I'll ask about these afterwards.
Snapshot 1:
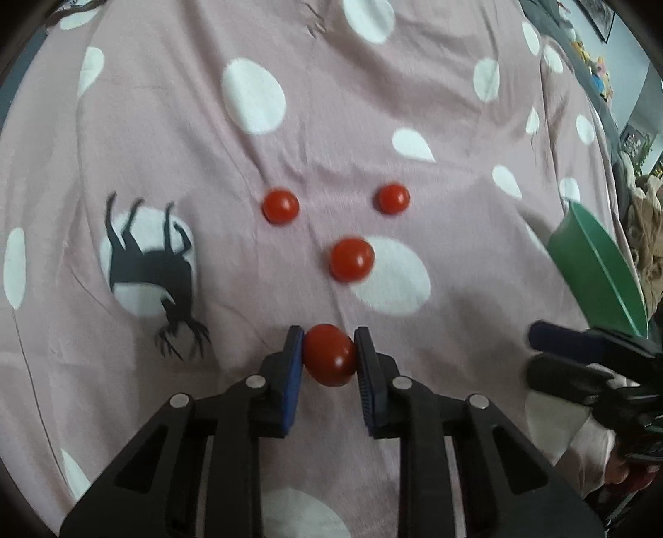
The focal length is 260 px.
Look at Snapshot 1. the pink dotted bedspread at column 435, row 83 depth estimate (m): 0.225
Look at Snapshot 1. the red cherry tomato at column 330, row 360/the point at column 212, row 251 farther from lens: point at column 212, row 251
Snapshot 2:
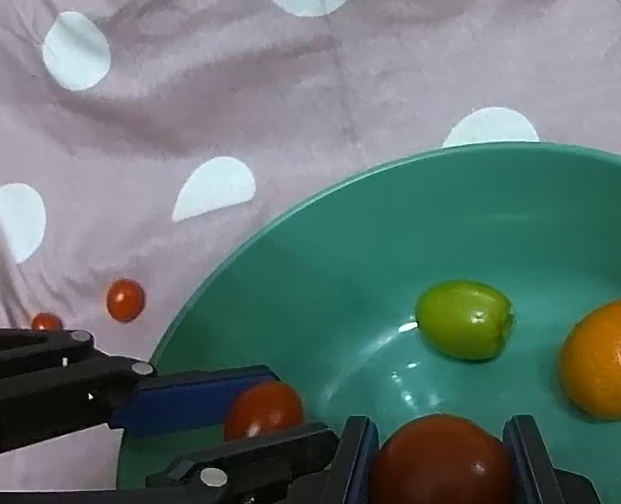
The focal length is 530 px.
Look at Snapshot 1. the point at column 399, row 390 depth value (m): 0.074
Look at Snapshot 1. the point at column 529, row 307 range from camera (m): 0.178
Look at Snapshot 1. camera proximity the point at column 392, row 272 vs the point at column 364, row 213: point at column 392, row 272
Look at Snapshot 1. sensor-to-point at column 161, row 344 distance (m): 0.114
